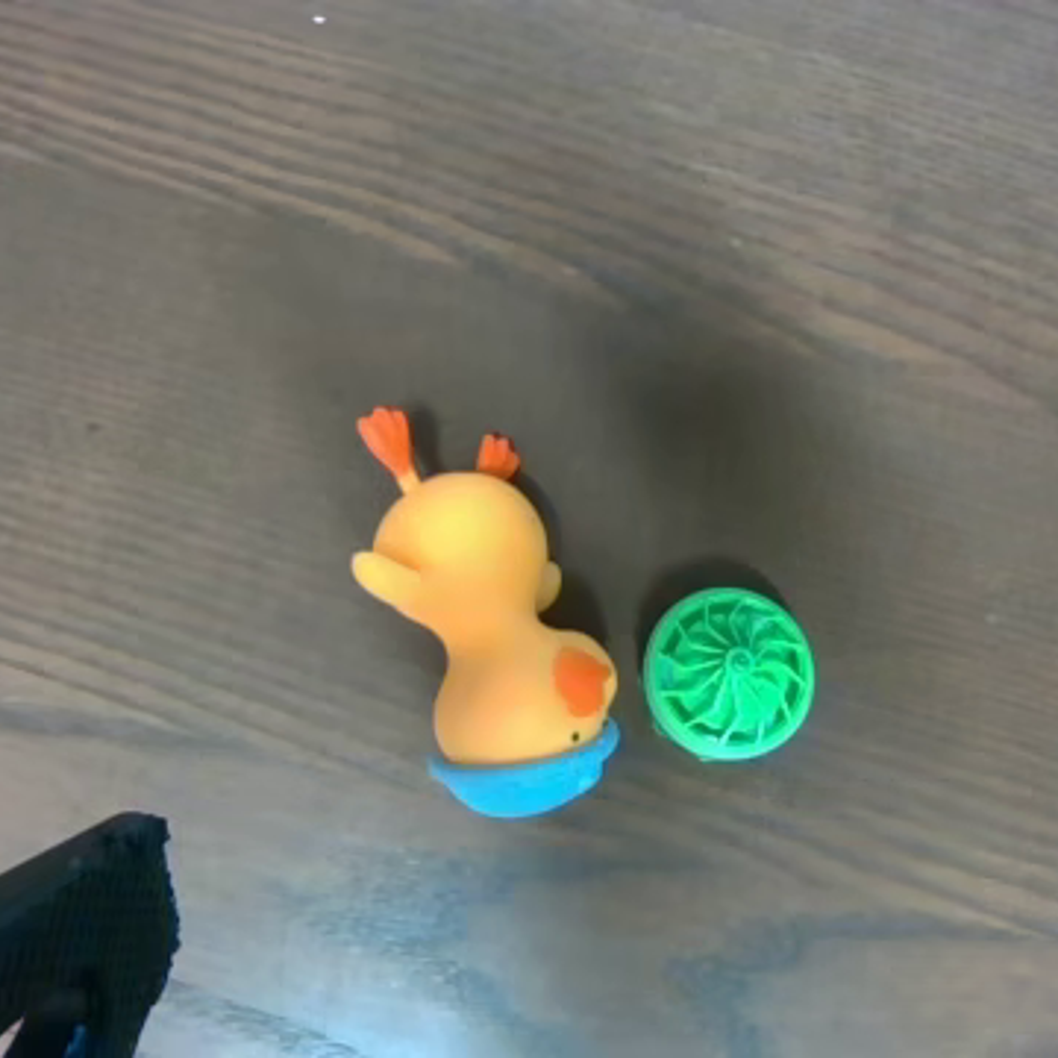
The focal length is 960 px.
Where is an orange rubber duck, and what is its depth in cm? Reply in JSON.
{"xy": [454, 568], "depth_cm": 26.8}
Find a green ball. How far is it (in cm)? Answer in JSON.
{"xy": [730, 665], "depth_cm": 28.2}
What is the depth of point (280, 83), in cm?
36.5
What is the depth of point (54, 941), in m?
0.077
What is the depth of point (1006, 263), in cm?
37.1
